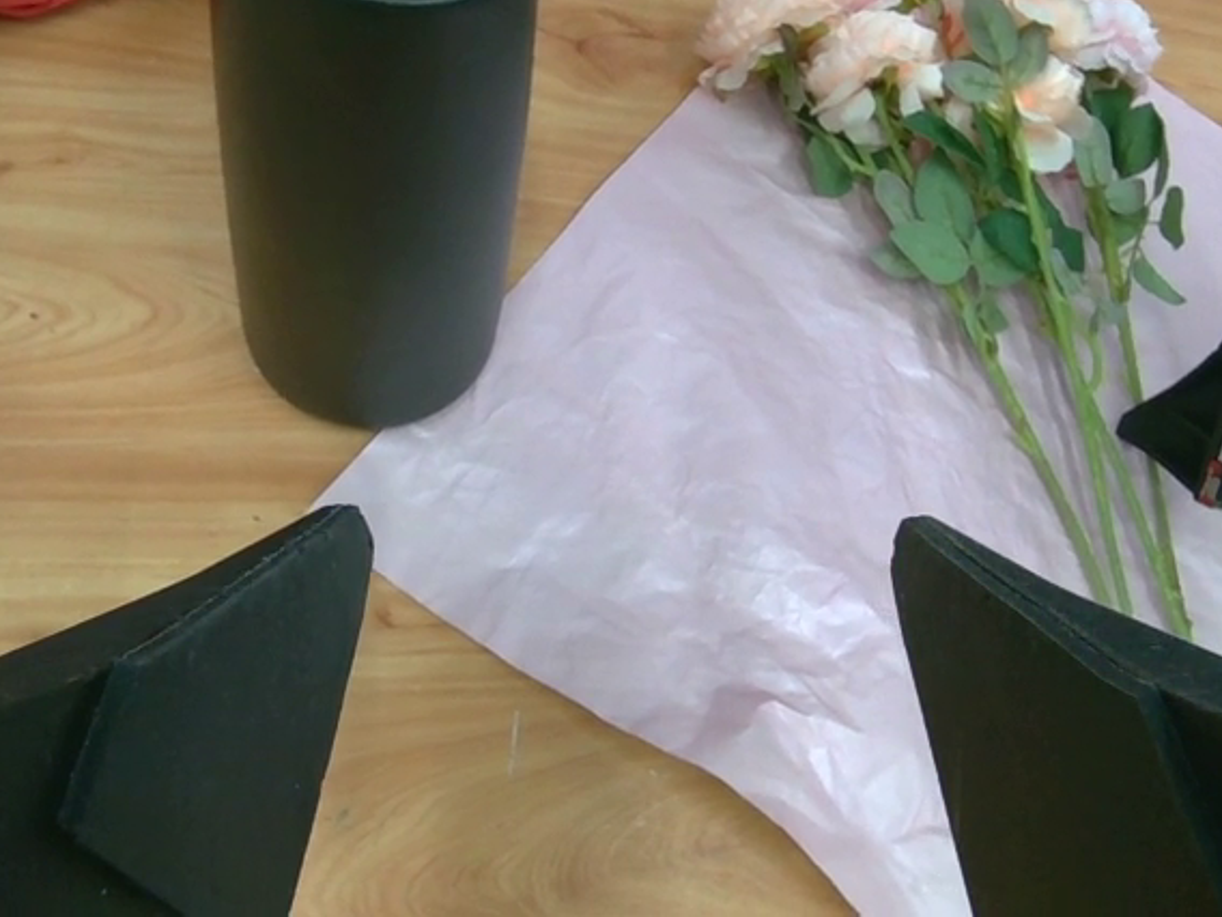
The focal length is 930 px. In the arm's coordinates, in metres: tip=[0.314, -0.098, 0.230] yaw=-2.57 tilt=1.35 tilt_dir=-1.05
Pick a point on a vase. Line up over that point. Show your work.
Vase: at (373, 61)
Going straight down, the gripper lands at: (478, 718)
Error right in the picture ≈ -0.054 m
Error up in the picture ≈ 0.105 m
Picture right, in the arm's axes = (cos(yaw), sin(yaw)) = (cos(-2.57), sin(-2.57)) = (-0.841, -0.541)
Picture up, in the arm's axes = (-sin(yaw), cos(yaw)) = (0.541, -0.841)
Move = error right × picture right + error up × picture up = -0.054 × (-0.841, -0.541) + 0.105 × (0.541, -0.841) = (0.102, -0.059) m
Target = tip + move = (0.314, -0.098) + (0.102, -0.059) = (0.416, -0.157) m
Length of the move = √(0.102² + (-0.059)²) = 0.118 m
Lined up before moving (within 0.02 m)? 0.118 ≥ 0.02, so no
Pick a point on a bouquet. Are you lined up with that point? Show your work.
Bouquet: at (956, 76)
Going straight down, the gripper lands at: (478, 718)
Error right in the picture ≈ 0.198 m
Error up in the picture ≈ 0.303 m
Picture right, in the arm's axes = (cos(yaw), sin(yaw)) = (cos(-2.57), sin(-2.57)) = (-0.841, -0.541)
Picture up, in the arm's axes = (-sin(yaw), cos(yaw)) = (0.541, -0.841)
Move = error right × picture right + error up × picture up = 0.198 × (-0.841, -0.541) + 0.303 × (0.541, -0.841) = (-0.003, -0.362) m
Target = tip + move = (0.314, -0.098) + (-0.003, -0.362) = (0.311, -0.460) m
Length of the move = √((-0.003)² + (-0.362)²) = 0.362 m
Lined up (within 0.02 m)? 0.362 ≥ 0.02, so no
